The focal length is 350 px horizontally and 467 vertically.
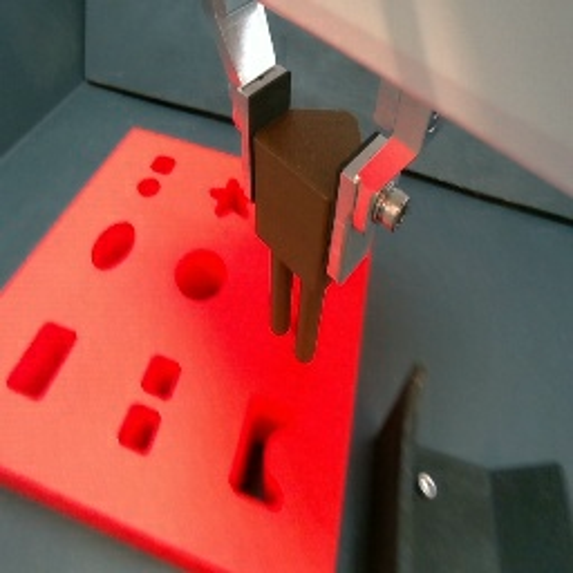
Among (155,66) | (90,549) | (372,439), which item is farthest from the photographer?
(155,66)

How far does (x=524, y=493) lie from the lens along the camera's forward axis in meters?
0.214

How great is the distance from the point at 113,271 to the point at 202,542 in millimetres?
148

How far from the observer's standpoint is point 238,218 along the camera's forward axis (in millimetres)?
277

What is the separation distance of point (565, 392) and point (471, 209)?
0.169 metres

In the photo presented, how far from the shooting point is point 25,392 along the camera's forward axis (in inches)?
8.29

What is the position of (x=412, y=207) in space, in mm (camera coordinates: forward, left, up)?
(380, -145, 67)

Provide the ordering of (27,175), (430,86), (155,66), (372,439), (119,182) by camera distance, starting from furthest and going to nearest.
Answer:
(155,66), (27,175), (119,182), (372,439), (430,86)

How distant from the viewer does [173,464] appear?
0.182 meters

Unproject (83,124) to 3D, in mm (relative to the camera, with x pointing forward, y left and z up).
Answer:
(413, 233, 147)

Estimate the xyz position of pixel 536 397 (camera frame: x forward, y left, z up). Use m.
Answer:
(0.274, -0.203, -0.064)

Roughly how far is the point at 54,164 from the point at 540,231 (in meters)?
0.527

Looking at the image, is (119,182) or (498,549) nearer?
(498,549)

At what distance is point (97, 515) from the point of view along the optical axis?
174mm

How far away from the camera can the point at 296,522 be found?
172mm

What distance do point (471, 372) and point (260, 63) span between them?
0.815 feet

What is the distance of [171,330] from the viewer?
222 millimetres

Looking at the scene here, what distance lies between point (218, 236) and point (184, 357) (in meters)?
0.081

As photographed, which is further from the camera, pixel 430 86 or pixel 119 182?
pixel 119 182

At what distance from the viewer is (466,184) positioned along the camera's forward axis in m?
0.394

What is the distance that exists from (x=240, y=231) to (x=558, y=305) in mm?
299

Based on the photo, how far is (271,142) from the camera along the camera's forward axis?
0.427ft
